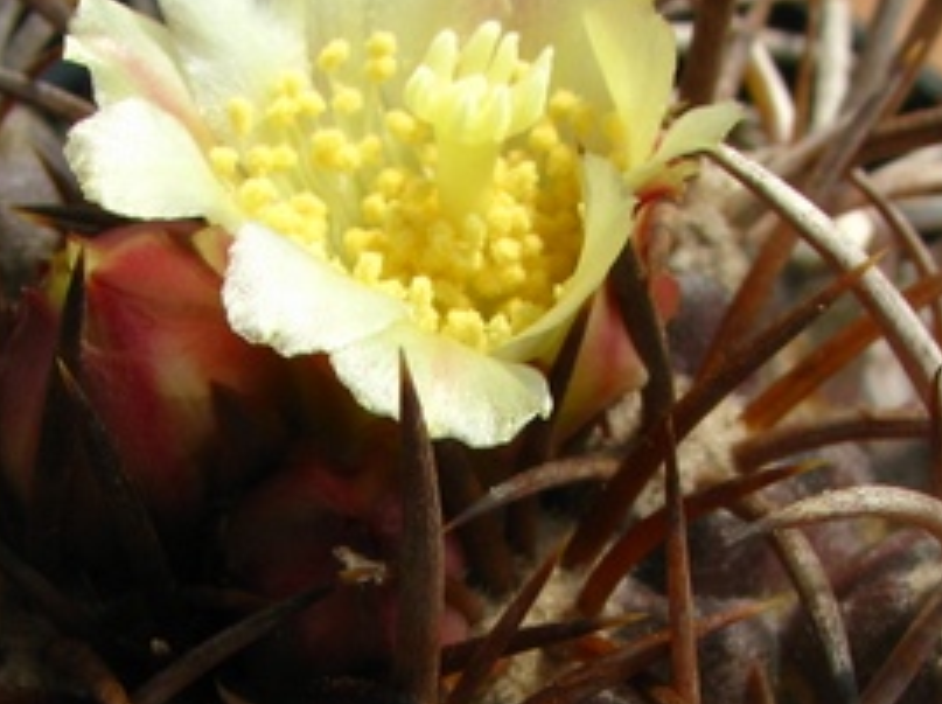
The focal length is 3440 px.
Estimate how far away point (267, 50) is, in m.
0.124
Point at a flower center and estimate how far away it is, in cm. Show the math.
Pixel: (421, 173)
Edge pixels: (222, 110), (583, 225)
Apparent size = sqrt((583 - 222)^2 + (225 - 110)^2) = 379 px
Physical size: about 1.3 cm
Depth = focal length * physical size / apparent size = 3440 * 1.3 / 379 = 11.8 cm
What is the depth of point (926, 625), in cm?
12.0
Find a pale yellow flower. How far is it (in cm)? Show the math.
Pixel: (393, 127)
Edge pixels: (71, 22), (674, 183)
Apparent size = sqrt((674 - 71)^2 + (183 - 22)^2) = 624 px
Physical size: about 2.2 cm
Depth = focal length * physical size / apparent size = 3440 * 2.2 / 624 = 12.1 cm
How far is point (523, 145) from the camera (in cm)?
12.2
